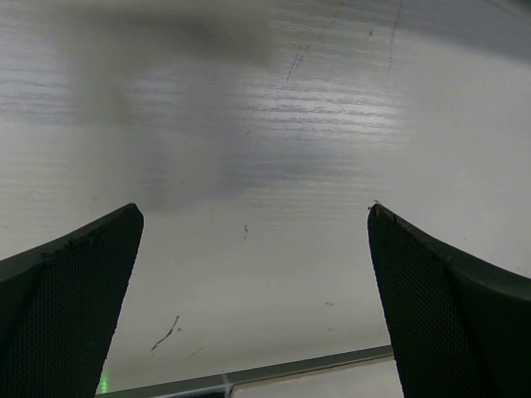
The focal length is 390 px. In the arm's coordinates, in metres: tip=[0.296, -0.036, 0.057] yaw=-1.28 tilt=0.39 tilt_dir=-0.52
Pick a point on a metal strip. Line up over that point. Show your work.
Metal strip: at (222, 382)
Spot straight below the gripper: (225, 142)
Error right in the picture ≈ -0.015 m
Error up in the picture ≈ -0.240 m
Picture right, in the arm's axes = (cos(yaw), sin(yaw)) = (cos(-1.28), sin(-1.28)) = (0.287, -0.958)
Picture up, in the arm's axes = (-sin(yaw), cos(yaw)) = (0.958, 0.287)
Move = error right × picture right + error up × picture up = -0.015 × (0.287, -0.958) + (-0.240) × (0.958, 0.287) = (-0.234, -0.055) m
New position = tip + move = (0.296, -0.036) + (-0.234, -0.055) = (0.062, -0.091) m
Length of the move = √((-0.234)² + (-0.055)²) = 0.240 m
Already lined up (within 0.02 m)? 0.240 ≥ 0.02, so no
